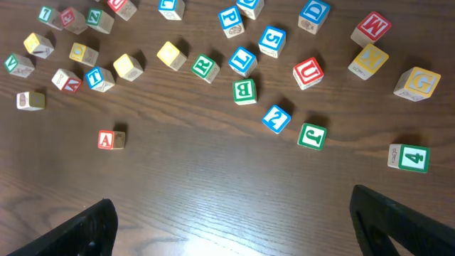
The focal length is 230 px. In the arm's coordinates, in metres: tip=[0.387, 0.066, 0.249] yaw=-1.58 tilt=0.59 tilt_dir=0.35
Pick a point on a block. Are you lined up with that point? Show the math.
Block: pixel (372, 57)
Spot straight below the gripper: (266, 170)
Error right in the picture ≈ 0.139 m
Error up in the picture ≈ 0.145 m
Picture right, in the arm's axes = (cos(yaw), sin(yaw)) = (cos(-1.58), sin(-1.58)) = (-0.009, -1.000)
Picture up, in the arm's axes = (-sin(yaw), cos(yaw)) = (1.000, -0.009)
Move = error right * picture right + error up * picture up = 0.139 * (-0.009, -1.000) + 0.145 * (1.000, -0.009) = (0.144, -0.140) m
New position = tip + move = (0.387, 0.066) + (0.144, -0.140) = (0.531, -0.074) m
Length of the move = sqrt(0.144^2 + (-0.140)^2) = 0.201 m
Lined up (within 0.02 m)? 0.201 >= 0.02, so no
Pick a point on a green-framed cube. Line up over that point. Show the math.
Green-framed cube: pixel (313, 132)
Spot straight below the gripper: (266, 170)
Error right in the picture ≈ 0.066 m
Error up in the picture ≈ 0.052 m
Picture right, in the arm's axes = (cos(yaw), sin(yaw)) = (cos(-1.58), sin(-1.58)) = (-0.009, -1.000)
Picture up, in the arm's axes = (-sin(yaw), cos(yaw)) = (1.000, -0.009)
Move = error right * picture right + error up * picture up = 0.066 * (-0.009, -1.000) + 0.052 * (1.000, -0.009) = (0.051, -0.066) m
New position = tip + move = (0.387, 0.066) + (0.051, -0.066) = (0.438, 0.000) m
Length of the move = sqrt(0.051^2 + (-0.066)^2) = 0.083 m
Already lined up (within 0.02 m)? 0.083 >= 0.02, so no
